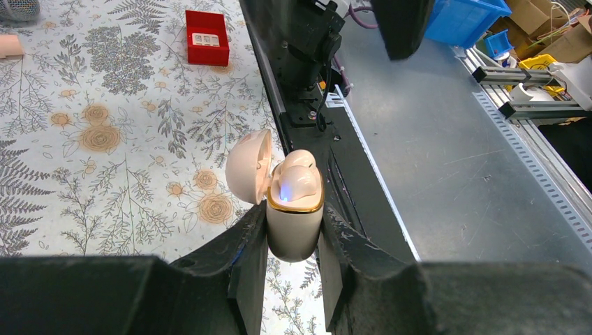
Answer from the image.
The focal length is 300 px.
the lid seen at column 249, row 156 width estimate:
1.7 centimeters
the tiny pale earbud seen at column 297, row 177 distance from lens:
11.5 centimeters
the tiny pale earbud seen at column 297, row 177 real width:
1.4 centimeters
